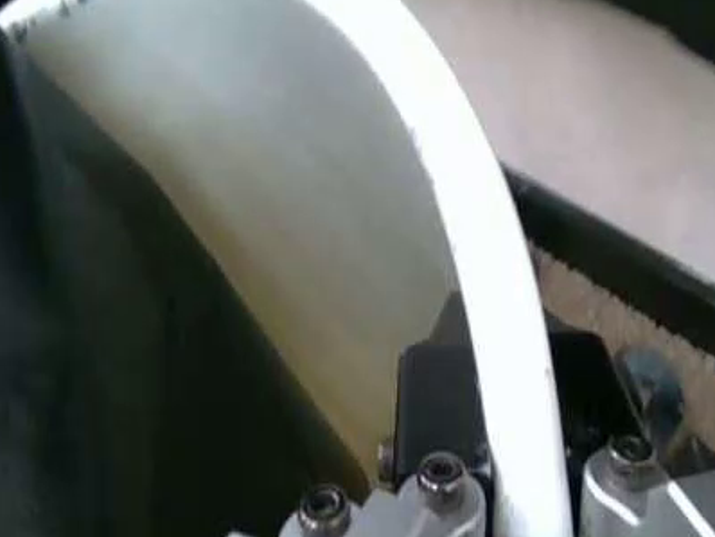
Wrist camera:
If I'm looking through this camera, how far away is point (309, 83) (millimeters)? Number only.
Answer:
160
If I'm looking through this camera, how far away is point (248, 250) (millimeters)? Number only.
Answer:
224
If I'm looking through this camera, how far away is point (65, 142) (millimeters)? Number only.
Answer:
174
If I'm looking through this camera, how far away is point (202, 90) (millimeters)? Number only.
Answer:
185
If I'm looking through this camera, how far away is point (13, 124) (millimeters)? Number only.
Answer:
163
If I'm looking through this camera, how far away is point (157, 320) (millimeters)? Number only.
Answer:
173
